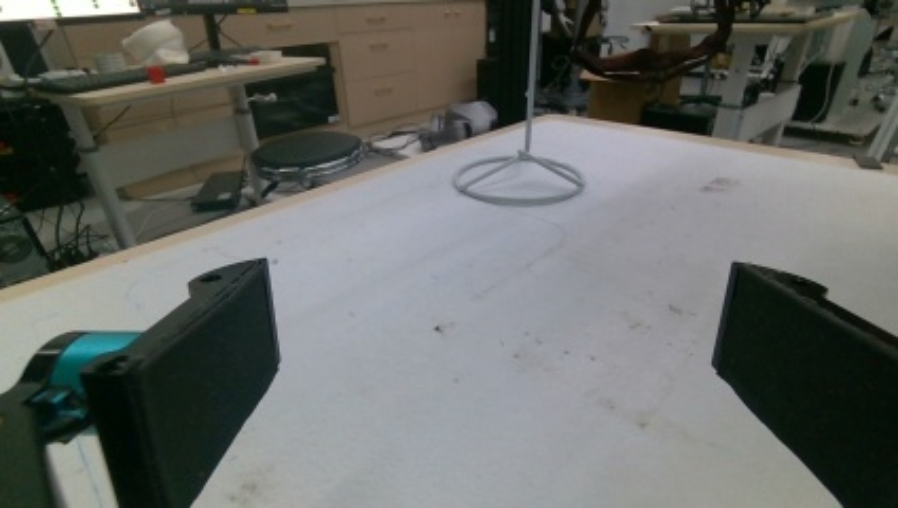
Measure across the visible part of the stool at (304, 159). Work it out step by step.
Actual size ≈ 28.5 cm
Edges: (258, 168), (362, 149)
Size in pixels = √((362 − 258)² + (168 − 149)²) = 106 px
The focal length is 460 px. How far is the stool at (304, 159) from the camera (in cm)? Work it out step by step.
Distance from the camera = focal length × actual size ÷ size in pixels = 460 × 28.5 ÷ 106 = 123.7 cm
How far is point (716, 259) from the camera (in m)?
0.34
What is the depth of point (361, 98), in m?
2.96
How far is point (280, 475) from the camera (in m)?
0.20
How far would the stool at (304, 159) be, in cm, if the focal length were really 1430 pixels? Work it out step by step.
Distance from the camera = focal length × actual size ÷ size in pixels = 1430 × 28.5 ÷ 106 = 384.5 cm
